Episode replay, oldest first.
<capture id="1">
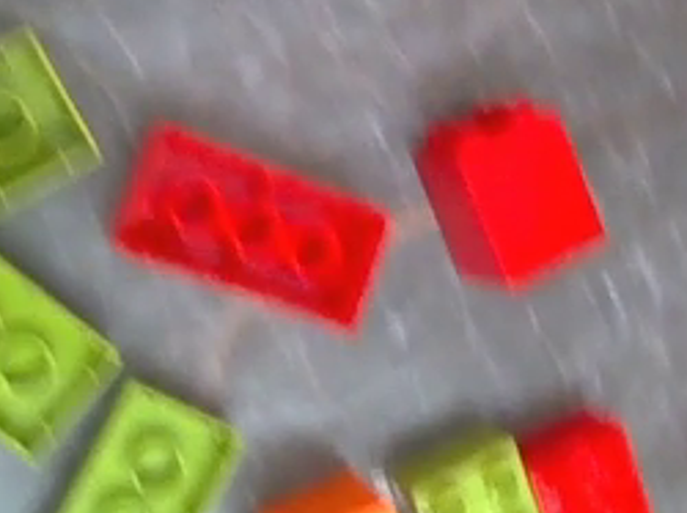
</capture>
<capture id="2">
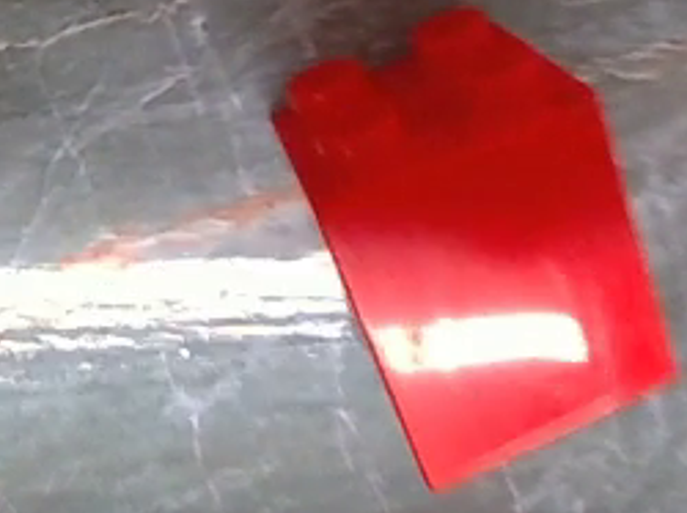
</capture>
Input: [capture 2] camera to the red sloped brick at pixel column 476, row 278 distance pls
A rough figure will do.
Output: approx. 4 inches
